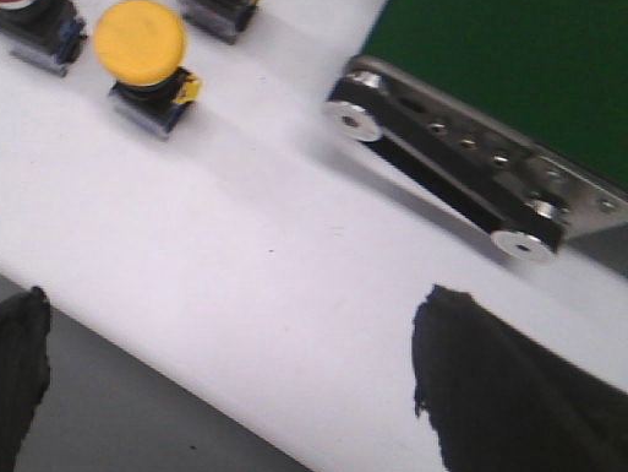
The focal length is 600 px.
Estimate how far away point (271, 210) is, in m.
0.30
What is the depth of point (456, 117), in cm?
25.1
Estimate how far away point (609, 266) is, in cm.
30.6
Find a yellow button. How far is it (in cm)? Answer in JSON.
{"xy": [140, 39], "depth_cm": 24.6}
